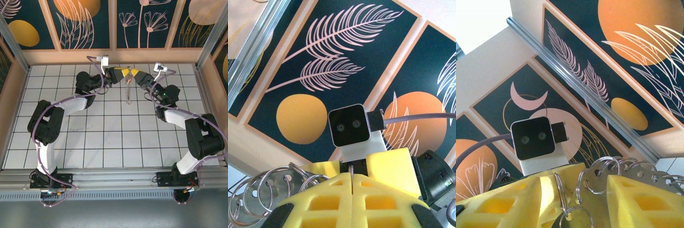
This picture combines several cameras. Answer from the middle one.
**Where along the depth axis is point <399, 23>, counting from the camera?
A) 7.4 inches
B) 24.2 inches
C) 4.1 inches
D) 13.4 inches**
B

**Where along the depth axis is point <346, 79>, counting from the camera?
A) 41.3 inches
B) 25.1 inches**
B

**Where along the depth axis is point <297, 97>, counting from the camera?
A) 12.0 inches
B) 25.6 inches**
B

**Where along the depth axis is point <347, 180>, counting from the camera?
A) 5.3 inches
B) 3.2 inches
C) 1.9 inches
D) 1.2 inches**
B

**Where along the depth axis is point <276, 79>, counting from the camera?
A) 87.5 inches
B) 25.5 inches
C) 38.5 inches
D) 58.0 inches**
B

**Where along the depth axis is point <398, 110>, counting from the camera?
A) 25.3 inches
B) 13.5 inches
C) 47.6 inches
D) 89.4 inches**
A

